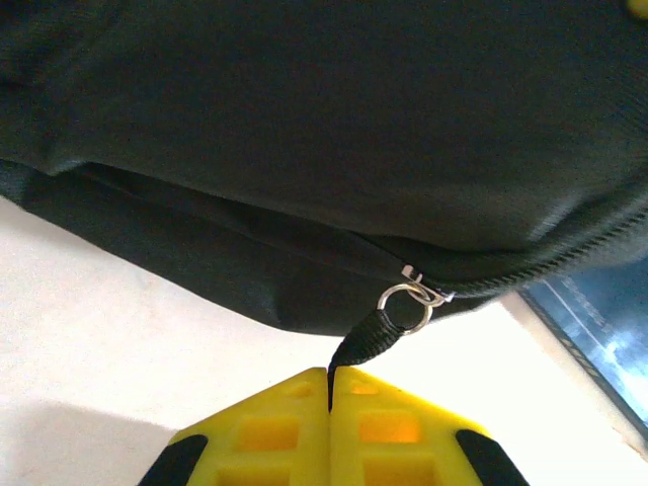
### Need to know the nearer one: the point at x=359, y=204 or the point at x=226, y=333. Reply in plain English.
The point at x=359, y=204 and the point at x=226, y=333 differ in depth, and the closer of them is the point at x=359, y=204.

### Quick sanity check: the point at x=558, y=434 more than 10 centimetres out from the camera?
Yes.

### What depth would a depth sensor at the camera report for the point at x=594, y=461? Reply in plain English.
The point at x=594, y=461 has a depth from the camera of 19.7 centimetres.

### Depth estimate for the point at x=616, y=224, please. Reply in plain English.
The range from the camera to the point at x=616, y=224 is 7.1 centimetres.

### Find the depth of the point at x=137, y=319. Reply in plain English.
The depth of the point at x=137, y=319 is 15.9 centimetres.

